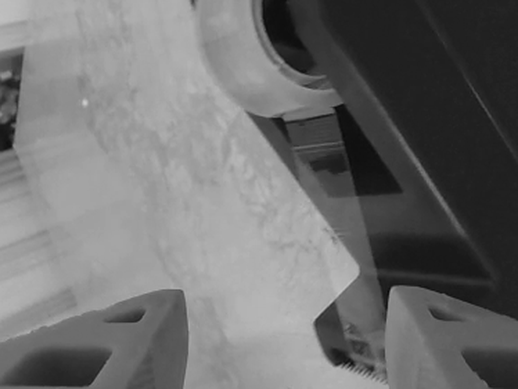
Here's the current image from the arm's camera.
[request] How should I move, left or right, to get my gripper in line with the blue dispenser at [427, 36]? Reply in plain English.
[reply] To reach the blue dispenser at [427, 36], the hand has to go right.
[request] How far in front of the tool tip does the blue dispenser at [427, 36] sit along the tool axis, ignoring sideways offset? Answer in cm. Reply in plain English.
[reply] The remaining forward travel before the fingers are even with the blue dispenser at [427, 36] is 4.6 cm.
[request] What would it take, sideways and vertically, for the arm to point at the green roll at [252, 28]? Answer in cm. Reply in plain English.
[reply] In its own frame, the gripper should go toward the green roll at [252, 28] by 0.8 cm left and 3.7 cm up.
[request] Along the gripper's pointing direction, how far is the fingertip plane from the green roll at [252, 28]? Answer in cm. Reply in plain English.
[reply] The along-axis distance from the fingertips to the green roll at [252, 28] works out to 4.1 cm.
